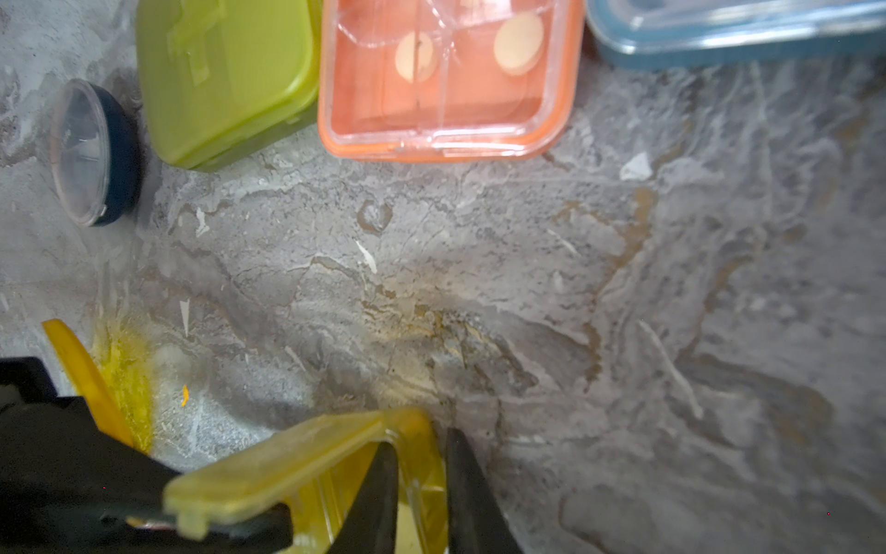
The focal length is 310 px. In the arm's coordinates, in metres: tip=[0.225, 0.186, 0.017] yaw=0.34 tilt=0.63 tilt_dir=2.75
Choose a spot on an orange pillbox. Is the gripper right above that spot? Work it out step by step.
Orange pillbox: pixel (445, 96)
Spot straight below the gripper: (427, 449)
Offset right in the picture ≈ 0.009 m
Offset up in the picture ≈ 0.093 m
Picture right, in the arm's axes = (cos(yaw), sin(yaw)) = (cos(0.34), sin(0.34)) = (0.943, 0.333)
Picture up, in the arm's axes = (-sin(yaw), cos(yaw)) = (-0.333, 0.943)
Move = offset right * picture right + offset up * picture up = 0.009 * (0.943, 0.333) + 0.093 * (-0.333, 0.943) = (-0.022, 0.091) m
New position = tip + move = (0.225, 0.186) + (-0.022, 0.091) = (0.203, 0.277) m
Distance to move = sqrt((-0.022)^2 + 0.091^2) = 0.094 m
Lined up (within 0.02 m)? 0.094 >= 0.02, so no
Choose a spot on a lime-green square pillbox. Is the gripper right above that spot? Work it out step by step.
Lime-green square pillbox: pixel (225, 81)
Spot straight below the gripper: (427, 449)
Offset right in the picture ≈ -0.071 m
Offset up in the picture ≈ 0.111 m
Picture right, in the arm's axes = (cos(yaw), sin(yaw)) = (cos(0.34), sin(0.34)) = (0.943, 0.333)
Picture up, in the arm's axes = (-sin(yaw), cos(yaw)) = (-0.333, 0.943)
Move = offset right * picture right + offset up * picture up = -0.071 * (0.943, 0.333) + 0.111 * (-0.333, 0.943) = (-0.104, 0.081) m
New position = tip + move = (0.225, 0.186) + (-0.104, 0.081) = (0.121, 0.267) m
Distance to move = sqrt((-0.104)^2 + 0.081^2) = 0.132 m
Lined up (within 0.02 m)? 0.132 >= 0.02, so no
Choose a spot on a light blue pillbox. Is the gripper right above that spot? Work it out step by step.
Light blue pillbox: pixel (719, 33)
Spot straight below the gripper: (427, 449)
Offset right in the picture ≈ 0.061 m
Offset up in the picture ≈ 0.091 m
Picture right, in the arm's axes = (cos(yaw), sin(yaw)) = (cos(0.34), sin(0.34)) = (0.943, 0.333)
Picture up, in the arm's axes = (-sin(yaw), cos(yaw)) = (-0.333, 0.943)
Move = offset right * picture right + offset up * picture up = 0.061 * (0.943, 0.333) + 0.091 * (-0.333, 0.943) = (0.027, 0.106) m
New position = tip + move = (0.225, 0.186) + (0.027, 0.106) = (0.252, 0.292) m
Distance to move = sqrt(0.027^2 + 0.106^2) = 0.109 m
Lined up (within 0.02 m)? 0.109 >= 0.02, so no
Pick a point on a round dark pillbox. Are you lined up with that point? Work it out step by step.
Round dark pillbox: pixel (91, 153)
Spot straight below the gripper: (427, 449)
Offset right in the picture ≈ -0.207 m
Offset up in the picture ≈ 0.107 m
Picture right, in the arm's axes = (cos(yaw), sin(yaw)) = (cos(0.34), sin(0.34)) = (0.943, 0.333)
Picture up, in the arm's axes = (-sin(yaw), cos(yaw)) = (-0.333, 0.943)
Move = offset right * picture right + offset up * picture up = -0.207 * (0.943, 0.333) + 0.107 * (-0.333, 0.943) = (-0.231, 0.032) m
New position = tip + move = (0.225, 0.186) + (-0.231, 0.032) = (-0.006, 0.218) m
Distance to move = sqrt((-0.231)^2 + 0.032^2) = 0.233 m
Lined up (within 0.02 m)? 0.233 >= 0.02, so no
